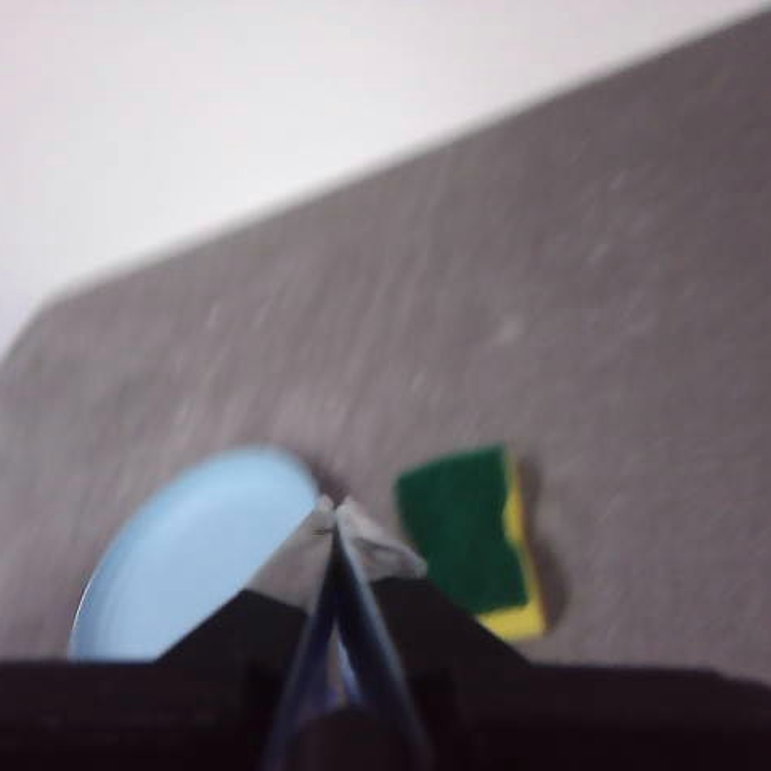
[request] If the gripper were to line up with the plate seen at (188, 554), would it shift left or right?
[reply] left
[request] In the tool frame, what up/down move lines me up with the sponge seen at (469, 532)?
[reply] down by 13.5cm
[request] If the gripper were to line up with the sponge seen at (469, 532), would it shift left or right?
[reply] right
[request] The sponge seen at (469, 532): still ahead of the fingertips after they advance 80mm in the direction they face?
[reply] yes
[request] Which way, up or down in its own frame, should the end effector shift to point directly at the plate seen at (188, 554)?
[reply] down
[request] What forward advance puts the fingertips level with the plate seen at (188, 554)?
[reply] 32.8cm
